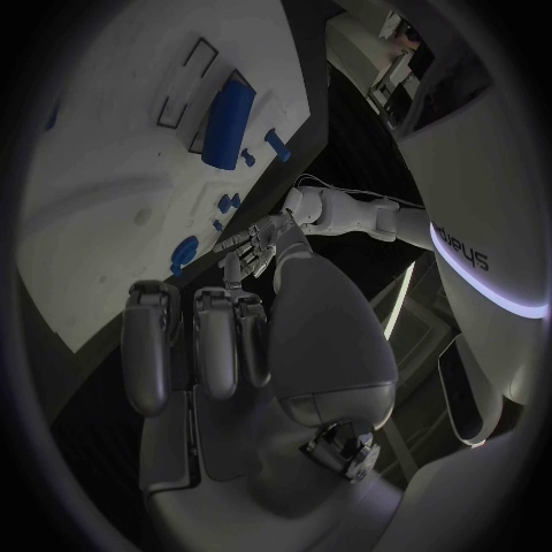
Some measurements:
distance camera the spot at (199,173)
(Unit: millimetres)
160

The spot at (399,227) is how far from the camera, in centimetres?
39.7

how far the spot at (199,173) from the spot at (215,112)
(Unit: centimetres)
8.4

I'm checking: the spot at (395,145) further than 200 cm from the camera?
Nope

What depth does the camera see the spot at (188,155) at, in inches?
5.0

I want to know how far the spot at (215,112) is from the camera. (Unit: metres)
0.089

